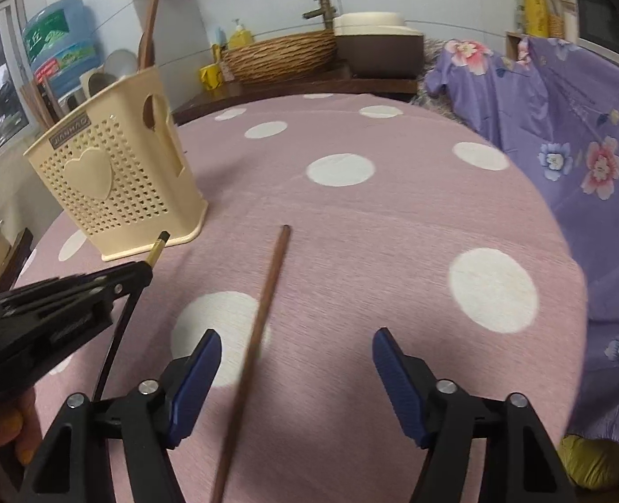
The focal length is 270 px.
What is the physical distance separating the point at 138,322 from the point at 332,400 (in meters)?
0.155

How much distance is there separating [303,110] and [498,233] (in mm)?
382

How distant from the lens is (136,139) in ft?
0.509

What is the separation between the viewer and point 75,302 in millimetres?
84

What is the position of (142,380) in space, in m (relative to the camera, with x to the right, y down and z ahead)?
(-0.111, 0.085, 0.141)

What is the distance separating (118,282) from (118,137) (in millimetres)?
106

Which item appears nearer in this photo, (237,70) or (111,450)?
(111,450)

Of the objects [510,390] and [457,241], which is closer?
[510,390]

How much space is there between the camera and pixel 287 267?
0.192 m

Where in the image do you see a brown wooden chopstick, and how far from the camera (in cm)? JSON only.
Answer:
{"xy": [253, 352], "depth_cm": 15.0}

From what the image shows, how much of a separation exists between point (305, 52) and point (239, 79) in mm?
233

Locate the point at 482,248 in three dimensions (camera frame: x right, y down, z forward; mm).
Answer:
(130, -3, 174)

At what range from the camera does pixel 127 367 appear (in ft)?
0.488

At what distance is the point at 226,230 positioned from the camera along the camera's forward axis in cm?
23.3

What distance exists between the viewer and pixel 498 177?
233 millimetres

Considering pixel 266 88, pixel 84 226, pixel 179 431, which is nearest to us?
pixel 179 431

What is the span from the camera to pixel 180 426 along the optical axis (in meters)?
0.061

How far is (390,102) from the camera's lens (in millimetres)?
420
